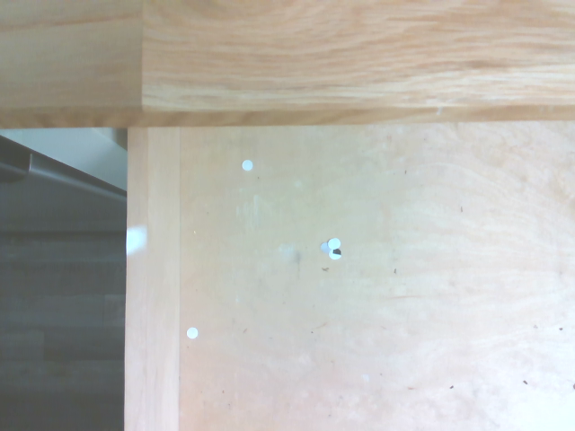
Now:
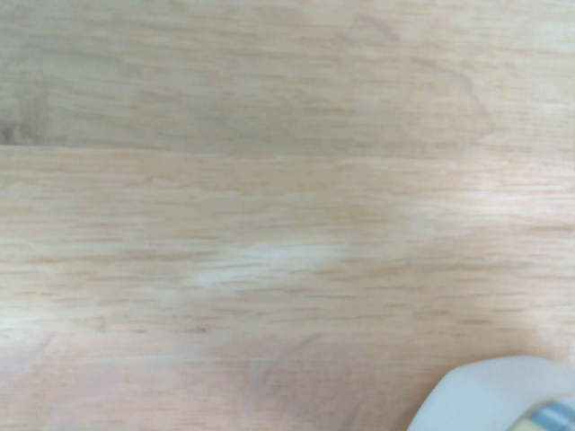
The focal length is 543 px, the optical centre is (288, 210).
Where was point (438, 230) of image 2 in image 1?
out of view
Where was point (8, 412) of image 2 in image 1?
out of view
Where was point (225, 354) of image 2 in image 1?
out of view
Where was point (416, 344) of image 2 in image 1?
out of view
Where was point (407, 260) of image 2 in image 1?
out of view
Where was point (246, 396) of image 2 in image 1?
out of view
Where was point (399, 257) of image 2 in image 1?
out of view
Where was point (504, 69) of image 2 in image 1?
out of view
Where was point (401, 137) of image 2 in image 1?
out of view
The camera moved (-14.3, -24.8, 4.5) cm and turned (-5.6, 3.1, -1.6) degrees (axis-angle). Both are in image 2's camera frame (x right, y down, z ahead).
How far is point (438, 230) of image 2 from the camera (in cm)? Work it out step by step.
Match in image 1: out of view, so can't triangulate
Estimated depth ~ 15.0 cm
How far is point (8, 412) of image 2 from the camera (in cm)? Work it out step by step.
Match in image 1: out of view, so can't triangulate
Estimated depth ~ 14.6 cm
